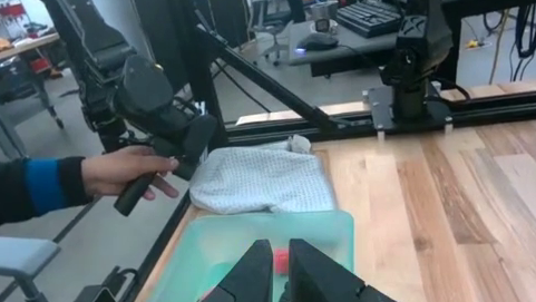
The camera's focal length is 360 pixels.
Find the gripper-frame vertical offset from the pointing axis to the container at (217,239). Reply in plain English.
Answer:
Move the gripper 15.6 cm down.
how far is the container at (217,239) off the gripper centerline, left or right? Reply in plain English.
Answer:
Probably 4.4 cm to the left.
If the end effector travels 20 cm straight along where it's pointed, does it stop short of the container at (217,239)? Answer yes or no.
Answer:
yes
